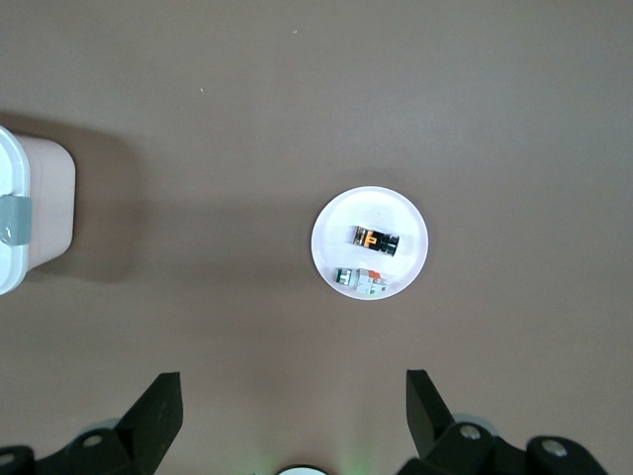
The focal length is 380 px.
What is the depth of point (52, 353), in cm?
70.5
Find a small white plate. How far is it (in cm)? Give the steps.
Pixel: (377, 208)
Endpoints: (312, 242), (427, 242)
Span in pixels = 427 - 312 = 115 px
True span: about 18.5 cm
Distance from the camera = focal length * true span / span in pixels = 380 * 18.5 / 115 = 61.1 cm
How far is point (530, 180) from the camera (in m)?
0.589
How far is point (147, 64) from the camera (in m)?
0.589
